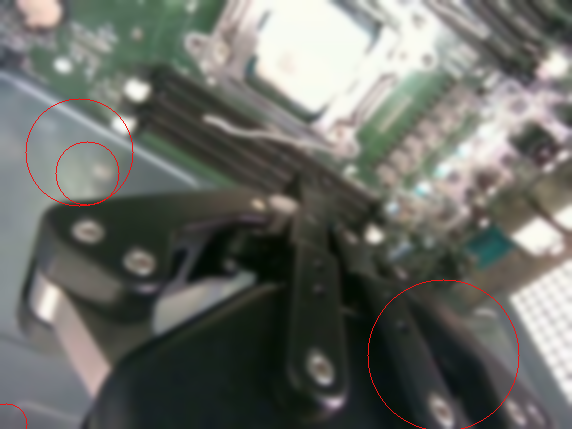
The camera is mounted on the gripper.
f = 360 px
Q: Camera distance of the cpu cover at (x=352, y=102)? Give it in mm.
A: 172 mm.
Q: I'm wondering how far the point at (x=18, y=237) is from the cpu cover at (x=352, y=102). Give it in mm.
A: 246 mm.
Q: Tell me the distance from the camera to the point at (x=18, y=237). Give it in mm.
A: 249 mm.
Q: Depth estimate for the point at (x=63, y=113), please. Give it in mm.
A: 184 mm.
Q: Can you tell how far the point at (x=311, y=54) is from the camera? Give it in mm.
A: 159 mm.
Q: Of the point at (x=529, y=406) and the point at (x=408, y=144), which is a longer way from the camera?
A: The point at (x=408, y=144).
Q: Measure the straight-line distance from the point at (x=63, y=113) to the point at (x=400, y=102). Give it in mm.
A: 174 mm.
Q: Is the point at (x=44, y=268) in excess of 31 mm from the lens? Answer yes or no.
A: Yes.
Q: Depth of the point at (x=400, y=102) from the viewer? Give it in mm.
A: 176 mm.
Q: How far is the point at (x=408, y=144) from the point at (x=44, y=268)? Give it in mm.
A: 165 mm.
